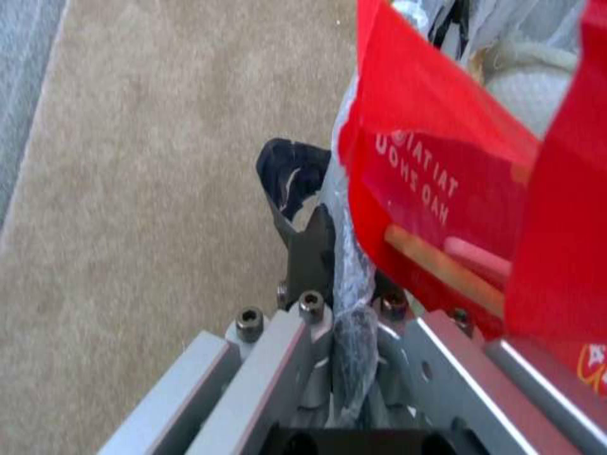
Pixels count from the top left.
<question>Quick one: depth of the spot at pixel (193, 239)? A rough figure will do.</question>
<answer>45 cm</answer>
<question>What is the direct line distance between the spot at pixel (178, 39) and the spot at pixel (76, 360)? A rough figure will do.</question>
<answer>44 cm</answer>
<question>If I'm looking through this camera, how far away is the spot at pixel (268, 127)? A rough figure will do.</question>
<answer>52 cm</answer>
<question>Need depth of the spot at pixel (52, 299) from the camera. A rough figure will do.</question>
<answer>41 cm</answer>
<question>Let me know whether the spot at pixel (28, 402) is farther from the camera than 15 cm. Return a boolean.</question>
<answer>True</answer>
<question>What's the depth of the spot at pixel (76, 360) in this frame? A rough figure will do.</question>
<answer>39 cm</answer>
